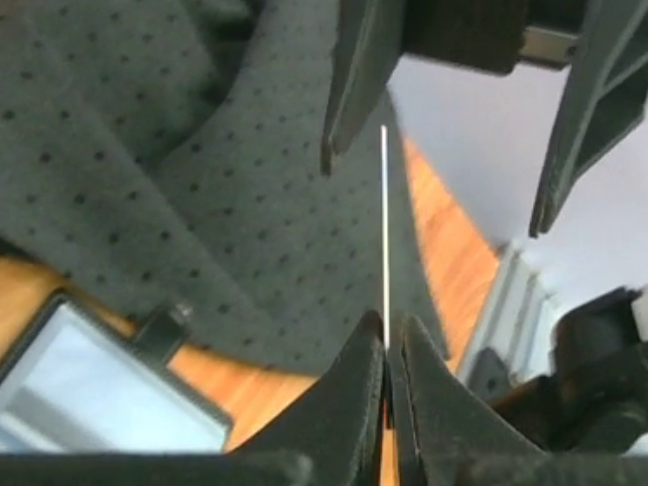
| Distance (point 70,87, point 522,193) (m) | 0.534 |
| point 522,193 depth (from camera) (m) | 0.776 |
| camera depth of point 233,193 (m) | 0.414 |
